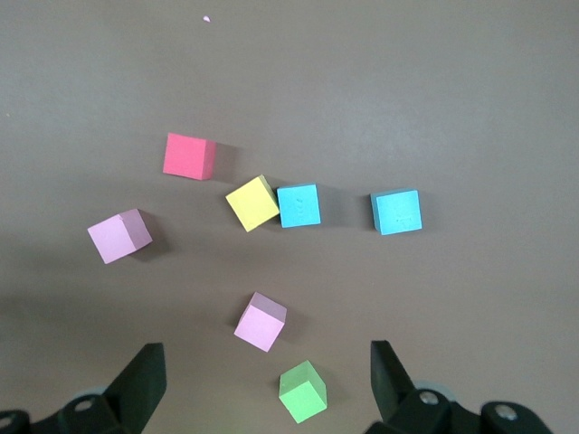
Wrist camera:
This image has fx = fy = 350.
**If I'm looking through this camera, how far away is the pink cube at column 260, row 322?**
About 0.557 metres.

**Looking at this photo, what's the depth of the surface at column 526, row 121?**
It's about 0.534 metres away.

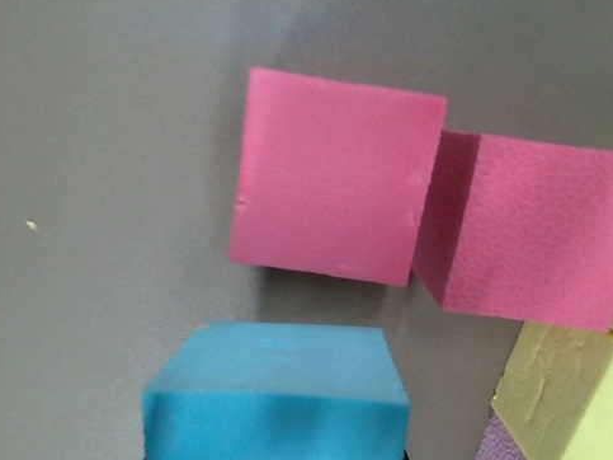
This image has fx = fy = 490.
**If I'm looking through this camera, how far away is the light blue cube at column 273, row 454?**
About 0.104 metres.

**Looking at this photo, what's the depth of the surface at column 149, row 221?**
It's about 0.212 metres away.

